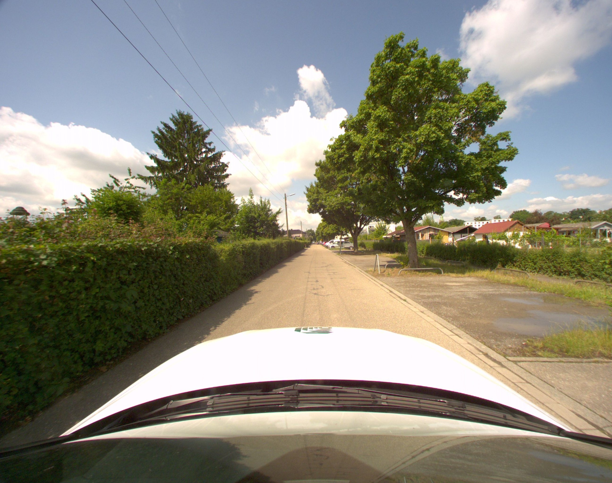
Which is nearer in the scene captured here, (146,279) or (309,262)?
(146,279)

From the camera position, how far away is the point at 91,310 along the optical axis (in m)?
2.72

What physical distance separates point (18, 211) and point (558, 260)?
20711mm

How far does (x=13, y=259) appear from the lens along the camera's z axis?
210cm

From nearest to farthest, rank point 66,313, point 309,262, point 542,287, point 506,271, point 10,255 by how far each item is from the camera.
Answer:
point 10,255 < point 66,313 < point 542,287 < point 506,271 < point 309,262

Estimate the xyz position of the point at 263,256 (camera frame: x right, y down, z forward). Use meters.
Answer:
(-2.54, 0.89, 12.47)

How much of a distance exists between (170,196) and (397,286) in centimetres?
2381

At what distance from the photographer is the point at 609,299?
3.41 meters

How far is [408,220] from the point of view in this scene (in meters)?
10.2

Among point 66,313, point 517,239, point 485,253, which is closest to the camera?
point 66,313

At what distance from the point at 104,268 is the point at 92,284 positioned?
29cm

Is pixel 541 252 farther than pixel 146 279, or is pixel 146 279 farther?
pixel 541 252

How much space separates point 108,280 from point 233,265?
190 inches

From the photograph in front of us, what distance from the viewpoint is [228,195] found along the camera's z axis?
22.9m

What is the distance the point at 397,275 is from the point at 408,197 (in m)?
3.37

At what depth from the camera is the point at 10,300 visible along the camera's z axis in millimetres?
2052

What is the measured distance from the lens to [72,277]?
8.29ft

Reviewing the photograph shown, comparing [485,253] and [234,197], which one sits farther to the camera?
[234,197]

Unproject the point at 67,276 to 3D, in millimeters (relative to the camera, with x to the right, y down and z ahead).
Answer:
(-2626, 385, 2473)

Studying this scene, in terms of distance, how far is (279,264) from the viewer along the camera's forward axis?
15.4 metres

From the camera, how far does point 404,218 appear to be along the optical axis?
31.9ft

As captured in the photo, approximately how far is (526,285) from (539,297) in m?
1.51

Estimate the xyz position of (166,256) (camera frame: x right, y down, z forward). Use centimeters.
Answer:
(-264, 30, 422)
